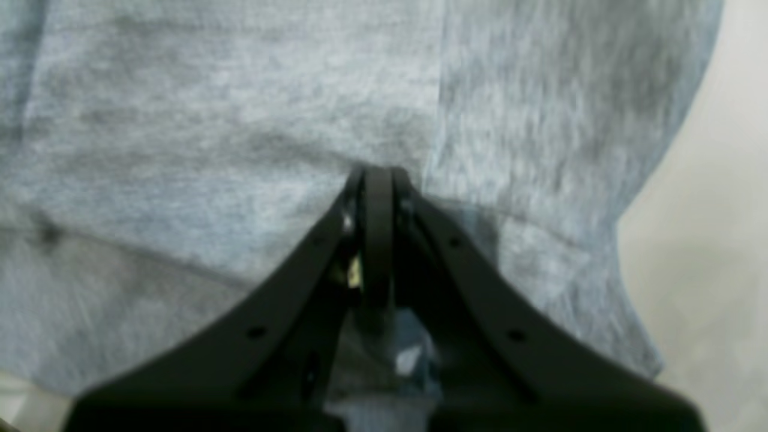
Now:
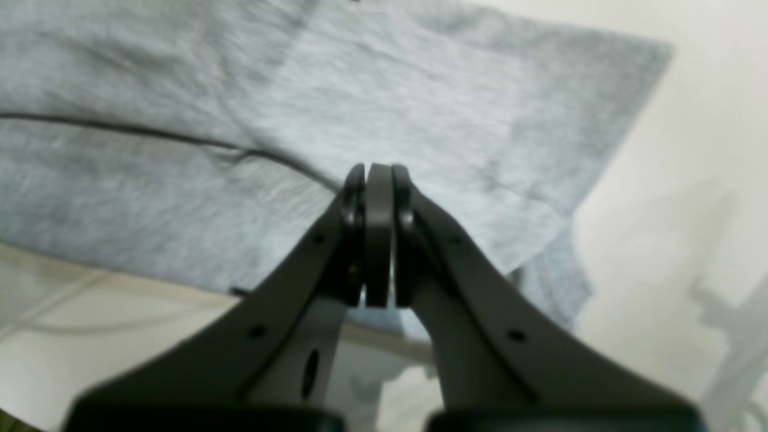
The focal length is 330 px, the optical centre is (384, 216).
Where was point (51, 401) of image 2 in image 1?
out of view
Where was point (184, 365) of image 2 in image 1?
on the gripper
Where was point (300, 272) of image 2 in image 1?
on the gripper
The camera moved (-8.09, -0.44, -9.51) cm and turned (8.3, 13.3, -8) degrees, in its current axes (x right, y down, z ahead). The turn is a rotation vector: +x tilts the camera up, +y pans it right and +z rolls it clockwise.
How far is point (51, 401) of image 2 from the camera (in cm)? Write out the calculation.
Match in image 1: out of view, so can't triangulate
Estimated depth ≈ 11.1 cm
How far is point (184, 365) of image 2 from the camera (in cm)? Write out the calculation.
Match in image 1: it moves with the camera, so can't triangulate
Estimated depth ≈ 4.8 cm
